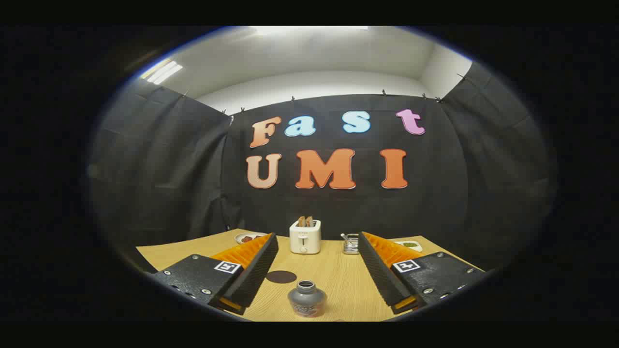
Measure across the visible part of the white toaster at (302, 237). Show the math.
Real size ≈ 13.5 cm
Edges: (289, 238), (321, 236)
Size in the image = sqrt((321 - 289)^2 + (238 - 236)^2) = 32 px
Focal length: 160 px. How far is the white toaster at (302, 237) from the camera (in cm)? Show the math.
Distance = focal length * real size / size in the image = 160 * 13.5 / 32 = 67.5 cm
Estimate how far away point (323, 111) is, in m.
0.97
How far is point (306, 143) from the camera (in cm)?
98.1
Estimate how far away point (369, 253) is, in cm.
10.7
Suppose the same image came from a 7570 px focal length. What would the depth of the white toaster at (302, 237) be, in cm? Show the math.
Distance = focal length * real size / size in the image = 7570 * 13.5 / 32 = 3193.6 cm
